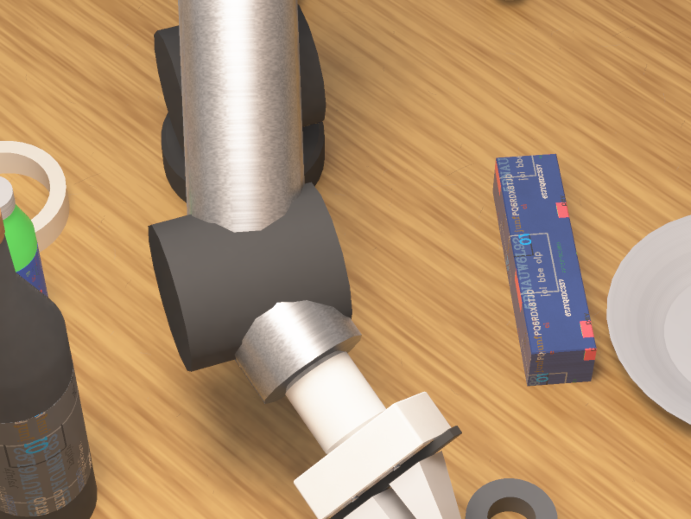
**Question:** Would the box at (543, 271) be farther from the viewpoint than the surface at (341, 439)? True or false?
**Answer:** true

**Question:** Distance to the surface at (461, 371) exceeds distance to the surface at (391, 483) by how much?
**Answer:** 0.22 meters

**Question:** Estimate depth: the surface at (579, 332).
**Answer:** 1.34 meters

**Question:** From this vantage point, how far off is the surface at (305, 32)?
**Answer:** 1.38 meters

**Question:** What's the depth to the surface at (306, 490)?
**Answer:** 1.16 meters

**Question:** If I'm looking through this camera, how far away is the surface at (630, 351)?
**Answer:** 1.35 meters

